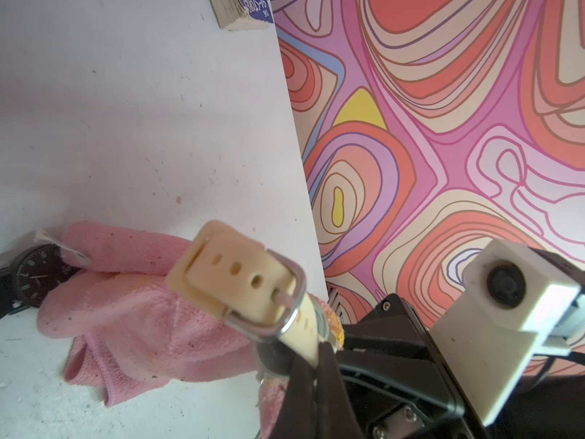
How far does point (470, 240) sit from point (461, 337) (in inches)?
16.66

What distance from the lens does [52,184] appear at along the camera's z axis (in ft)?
0.622

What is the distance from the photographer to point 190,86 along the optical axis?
0.298 metres

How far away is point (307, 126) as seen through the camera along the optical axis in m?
0.575

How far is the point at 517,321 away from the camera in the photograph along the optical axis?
0.103 m

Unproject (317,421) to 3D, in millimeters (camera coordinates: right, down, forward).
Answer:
(7, 49, 63)

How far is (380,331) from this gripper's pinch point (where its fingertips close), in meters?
0.062

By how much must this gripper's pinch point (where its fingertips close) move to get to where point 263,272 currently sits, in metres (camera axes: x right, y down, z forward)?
(-0.015, -0.036, -0.029)

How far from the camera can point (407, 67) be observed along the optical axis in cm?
44.4

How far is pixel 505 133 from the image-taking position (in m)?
0.399

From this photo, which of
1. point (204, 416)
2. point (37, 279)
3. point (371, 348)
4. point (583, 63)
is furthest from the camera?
point (583, 63)

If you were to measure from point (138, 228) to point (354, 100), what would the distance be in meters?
0.454

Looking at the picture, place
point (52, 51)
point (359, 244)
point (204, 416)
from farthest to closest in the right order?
point (359, 244)
point (204, 416)
point (52, 51)

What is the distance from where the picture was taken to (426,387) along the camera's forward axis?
118 millimetres

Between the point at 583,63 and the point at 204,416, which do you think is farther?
the point at 583,63

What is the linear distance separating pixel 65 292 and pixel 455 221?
56.7cm

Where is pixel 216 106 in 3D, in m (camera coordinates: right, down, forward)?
(-0.099, -0.140, 0.331)

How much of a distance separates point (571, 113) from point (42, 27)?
2.119 feet

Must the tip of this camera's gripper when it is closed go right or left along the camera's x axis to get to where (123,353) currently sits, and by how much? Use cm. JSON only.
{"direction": "left", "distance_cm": 12.2}

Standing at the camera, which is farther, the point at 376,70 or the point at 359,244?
the point at 359,244

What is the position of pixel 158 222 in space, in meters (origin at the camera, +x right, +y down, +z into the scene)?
(-0.132, 0.003, 0.254)

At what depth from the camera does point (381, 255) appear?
0.573 m

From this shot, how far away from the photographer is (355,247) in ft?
1.967

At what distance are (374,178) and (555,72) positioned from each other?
12.59 inches

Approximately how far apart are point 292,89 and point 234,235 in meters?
0.575

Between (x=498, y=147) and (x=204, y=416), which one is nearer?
(x=204, y=416)

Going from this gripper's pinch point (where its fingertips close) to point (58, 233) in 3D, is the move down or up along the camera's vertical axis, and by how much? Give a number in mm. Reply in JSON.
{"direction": "up", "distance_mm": 40}
